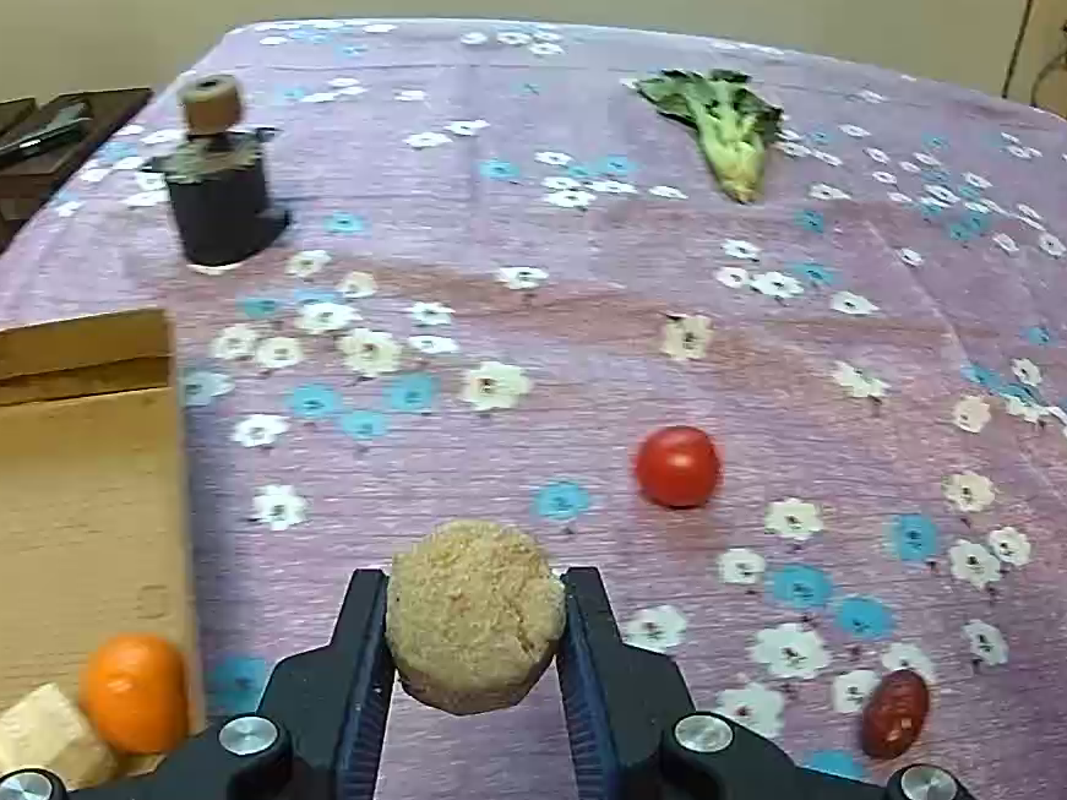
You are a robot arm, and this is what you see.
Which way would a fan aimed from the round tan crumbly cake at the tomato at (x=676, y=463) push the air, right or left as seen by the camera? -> right
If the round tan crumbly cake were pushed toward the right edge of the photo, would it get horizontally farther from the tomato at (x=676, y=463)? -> no
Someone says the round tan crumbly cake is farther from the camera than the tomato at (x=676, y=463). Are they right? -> no
